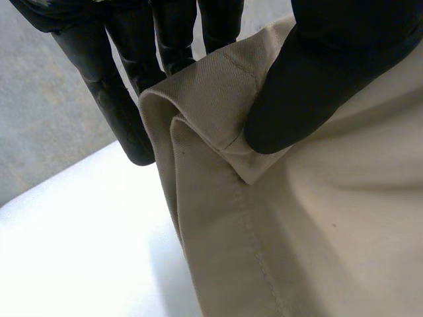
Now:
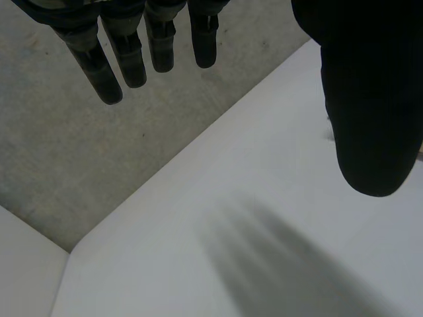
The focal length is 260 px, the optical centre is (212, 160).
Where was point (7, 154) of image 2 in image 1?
out of view
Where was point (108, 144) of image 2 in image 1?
[63, 96]
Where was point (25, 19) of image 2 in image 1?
out of view
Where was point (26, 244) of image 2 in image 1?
out of view
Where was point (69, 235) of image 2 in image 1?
out of view
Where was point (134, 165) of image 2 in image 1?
[91, 127]
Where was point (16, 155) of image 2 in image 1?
out of view
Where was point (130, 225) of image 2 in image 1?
[75, 194]
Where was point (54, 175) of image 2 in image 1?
out of view
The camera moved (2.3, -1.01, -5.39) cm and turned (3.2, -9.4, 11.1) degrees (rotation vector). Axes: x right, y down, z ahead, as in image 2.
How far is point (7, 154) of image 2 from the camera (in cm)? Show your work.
In image 1: out of view, so can't triangulate
Estimated depth ≈ 59.5 cm
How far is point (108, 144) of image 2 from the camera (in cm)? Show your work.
In image 1: (63, 96)
Lens distortion: small
Without the rotation = (63, 96) rotated by (-3.2, 9.4, -11.1) degrees = (109, 139)
Parallax in y = 139 − 144 = -5 px, too small to triangulate
Estimated depth ≈ 66.1 cm
